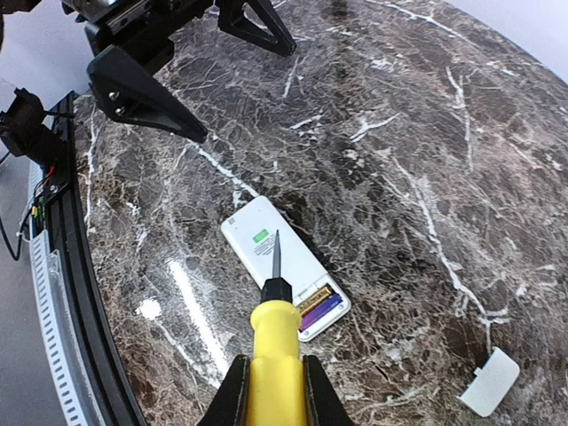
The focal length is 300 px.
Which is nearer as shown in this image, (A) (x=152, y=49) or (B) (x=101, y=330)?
(A) (x=152, y=49)

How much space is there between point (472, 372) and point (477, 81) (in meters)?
0.35

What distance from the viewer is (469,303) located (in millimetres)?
225

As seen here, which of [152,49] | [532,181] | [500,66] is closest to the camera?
[152,49]

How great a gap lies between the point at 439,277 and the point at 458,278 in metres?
0.02

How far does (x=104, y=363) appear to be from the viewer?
0.28 metres

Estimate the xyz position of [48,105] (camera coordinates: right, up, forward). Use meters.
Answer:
(-0.531, 0.254, 0.543)

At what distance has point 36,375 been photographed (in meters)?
0.28

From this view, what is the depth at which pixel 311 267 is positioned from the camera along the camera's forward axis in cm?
25.8

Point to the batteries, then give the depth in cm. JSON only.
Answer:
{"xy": [318, 308], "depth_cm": 24.4}

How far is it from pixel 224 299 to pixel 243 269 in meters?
0.03

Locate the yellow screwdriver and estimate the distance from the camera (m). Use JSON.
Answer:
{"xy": [275, 334], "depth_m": 0.094}

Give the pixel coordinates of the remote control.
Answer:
(270,248)

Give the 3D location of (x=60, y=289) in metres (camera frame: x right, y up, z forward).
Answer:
(-0.287, -0.101, 0.328)

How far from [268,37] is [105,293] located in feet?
1.05

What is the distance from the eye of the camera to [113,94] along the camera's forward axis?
156 mm

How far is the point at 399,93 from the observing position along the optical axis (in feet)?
1.09

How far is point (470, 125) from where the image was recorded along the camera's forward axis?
0.29m

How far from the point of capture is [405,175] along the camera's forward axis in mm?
289

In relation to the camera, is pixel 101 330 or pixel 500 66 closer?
pixel 101 330
